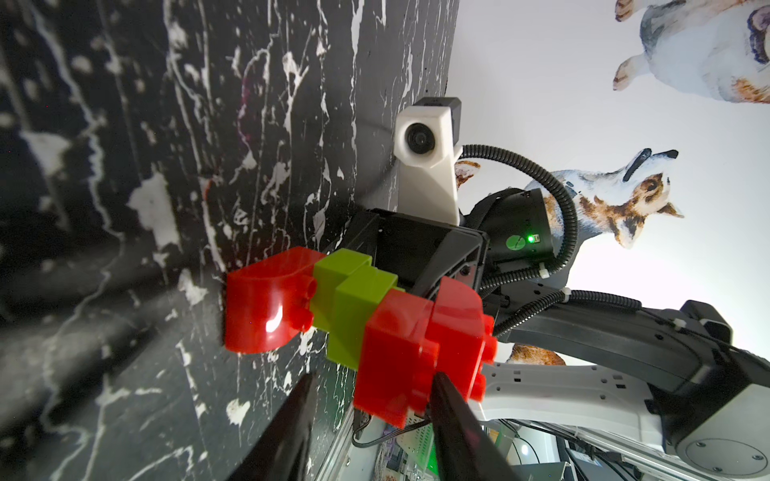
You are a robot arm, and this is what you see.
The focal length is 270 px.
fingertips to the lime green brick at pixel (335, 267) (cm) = 4.9
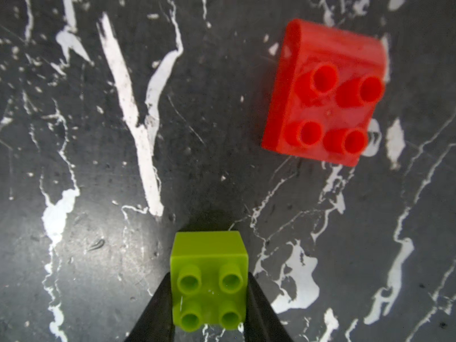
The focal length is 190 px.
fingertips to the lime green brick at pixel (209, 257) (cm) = 2.5
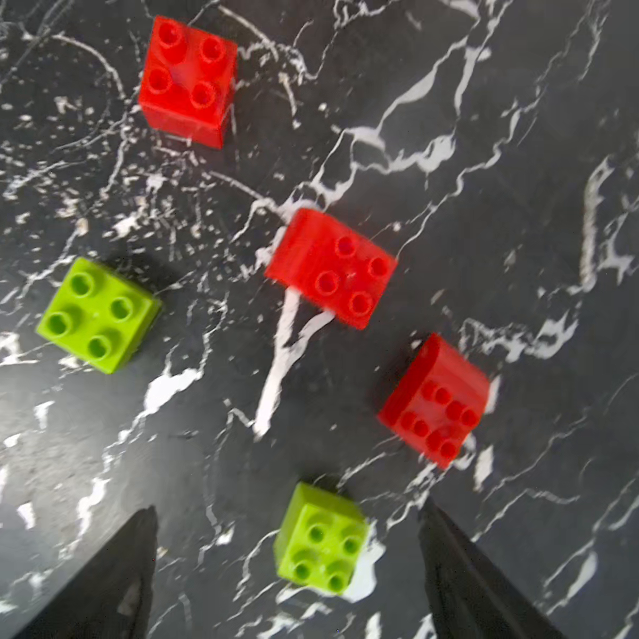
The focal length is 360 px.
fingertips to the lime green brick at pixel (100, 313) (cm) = 10.1
